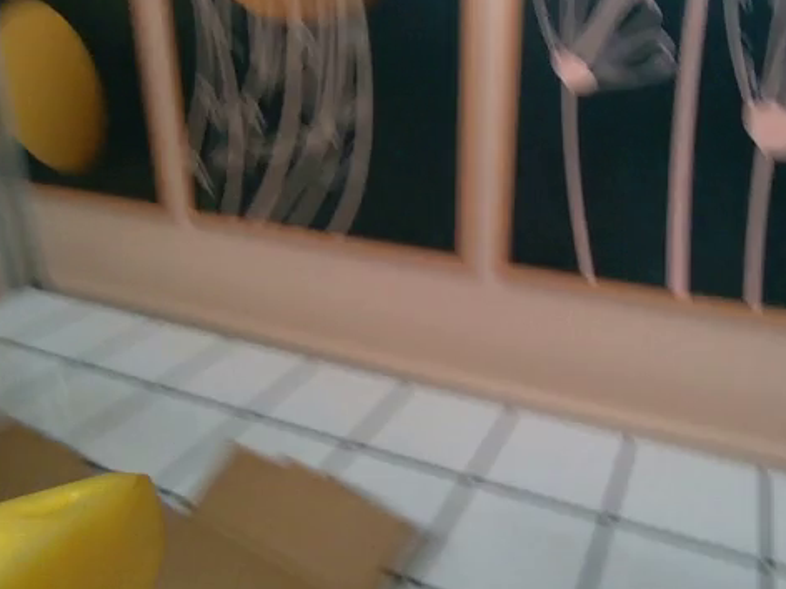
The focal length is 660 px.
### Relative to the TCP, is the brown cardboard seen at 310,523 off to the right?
No

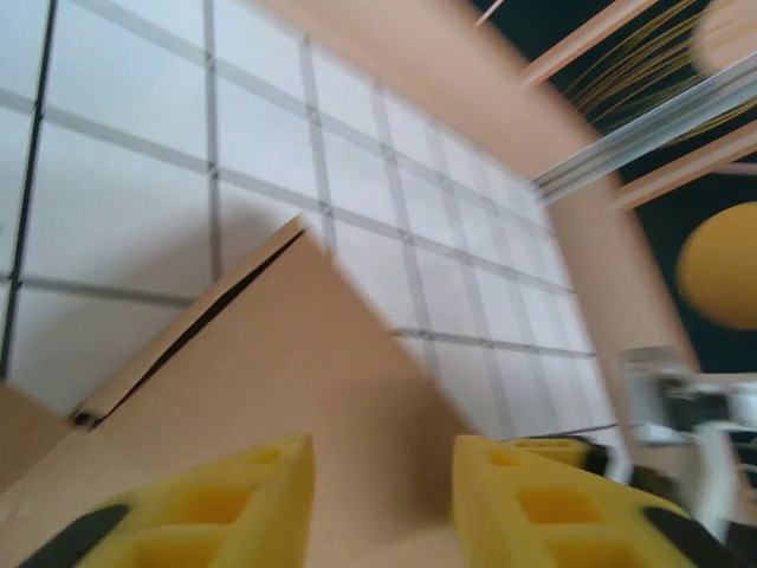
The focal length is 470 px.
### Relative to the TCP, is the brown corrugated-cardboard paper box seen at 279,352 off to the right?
No

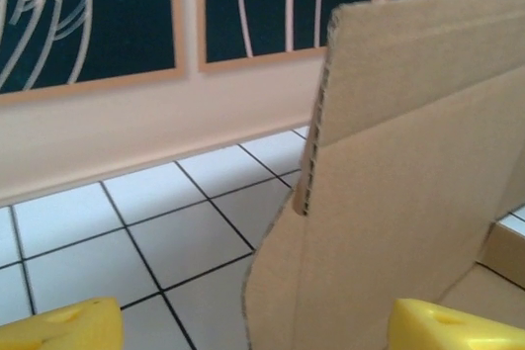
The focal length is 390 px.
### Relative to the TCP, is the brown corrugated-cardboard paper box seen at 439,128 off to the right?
Yes

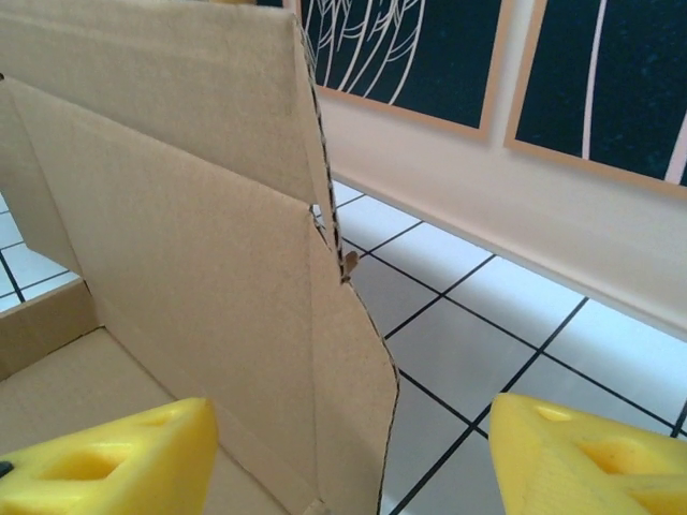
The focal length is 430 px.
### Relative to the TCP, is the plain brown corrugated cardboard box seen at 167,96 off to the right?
No

